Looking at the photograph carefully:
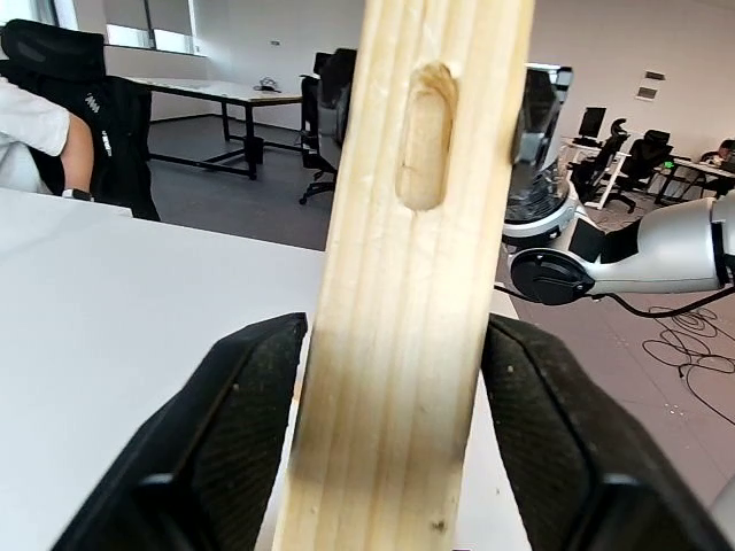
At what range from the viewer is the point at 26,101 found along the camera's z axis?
0.786 meters

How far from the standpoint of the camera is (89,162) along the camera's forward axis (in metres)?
0.945

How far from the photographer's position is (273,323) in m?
0.085

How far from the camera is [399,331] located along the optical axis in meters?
0.084

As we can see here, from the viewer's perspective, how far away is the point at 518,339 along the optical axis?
0.250 ft

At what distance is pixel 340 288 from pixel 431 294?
0.022 m

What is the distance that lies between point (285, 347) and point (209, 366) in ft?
0.063

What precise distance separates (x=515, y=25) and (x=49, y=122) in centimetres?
116.1

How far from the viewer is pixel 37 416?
1.033 feet

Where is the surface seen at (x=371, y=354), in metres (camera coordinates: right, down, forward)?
(-0.002, 0.014, 0.084)

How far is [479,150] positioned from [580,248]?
0.810 ft

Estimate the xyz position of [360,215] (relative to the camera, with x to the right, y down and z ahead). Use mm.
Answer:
(-5, -21, 87)

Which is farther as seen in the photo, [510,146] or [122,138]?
[122,138]

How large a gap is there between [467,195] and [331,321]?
1.80 inches

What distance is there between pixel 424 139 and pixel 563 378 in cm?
6.3

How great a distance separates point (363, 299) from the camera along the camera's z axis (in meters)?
0.085

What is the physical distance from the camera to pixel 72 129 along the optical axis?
0.885 meters

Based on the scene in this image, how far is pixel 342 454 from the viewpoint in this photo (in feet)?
0.273

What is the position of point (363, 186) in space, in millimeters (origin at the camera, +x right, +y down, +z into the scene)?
(-4, -28, 87)
